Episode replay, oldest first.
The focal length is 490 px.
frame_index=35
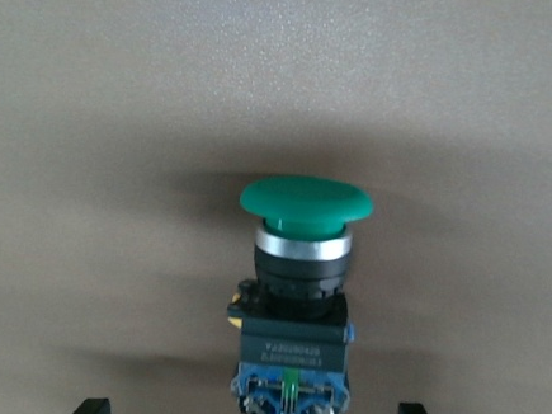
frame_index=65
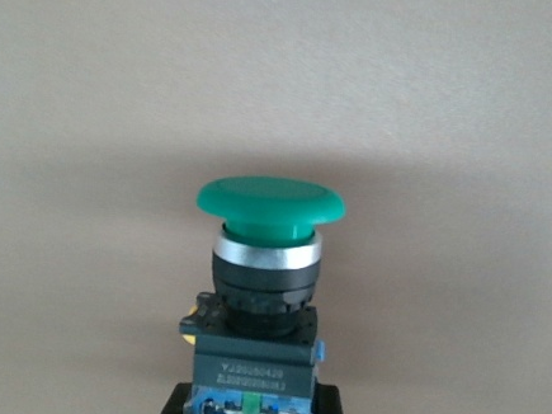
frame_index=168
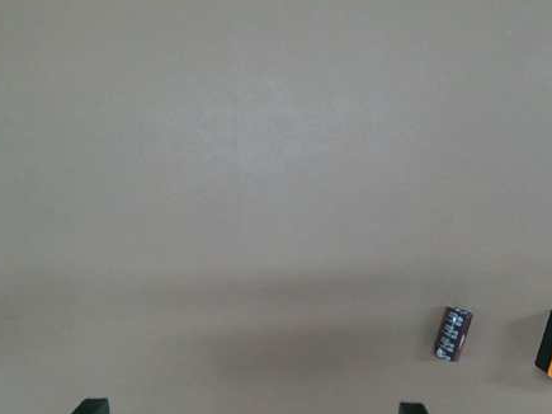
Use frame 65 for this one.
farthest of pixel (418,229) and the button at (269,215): pixel (418,229)
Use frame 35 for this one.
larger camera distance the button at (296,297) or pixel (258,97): pixel (258,97)
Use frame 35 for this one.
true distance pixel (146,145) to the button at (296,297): 0.07 meters
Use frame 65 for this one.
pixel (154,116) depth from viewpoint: 0.23 meters
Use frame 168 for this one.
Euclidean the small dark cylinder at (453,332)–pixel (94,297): 0.44 meters
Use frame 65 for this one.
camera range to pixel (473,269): 0.23 meters
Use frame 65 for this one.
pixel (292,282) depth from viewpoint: 0.12 meters
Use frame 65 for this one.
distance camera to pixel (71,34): 0.23 meters
